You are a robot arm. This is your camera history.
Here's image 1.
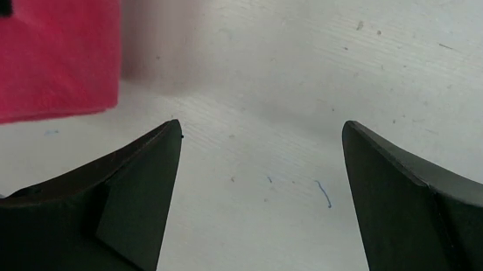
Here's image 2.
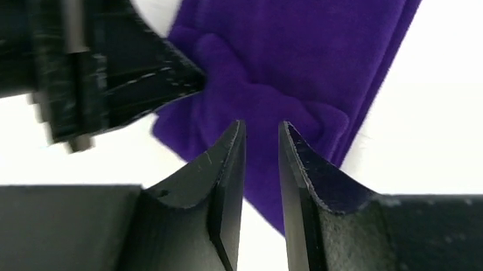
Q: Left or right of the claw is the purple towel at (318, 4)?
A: Right
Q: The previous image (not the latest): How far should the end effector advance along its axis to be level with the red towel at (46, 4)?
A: 8.2 centimeters
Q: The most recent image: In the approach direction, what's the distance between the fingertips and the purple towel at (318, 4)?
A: 11.4 centimeters
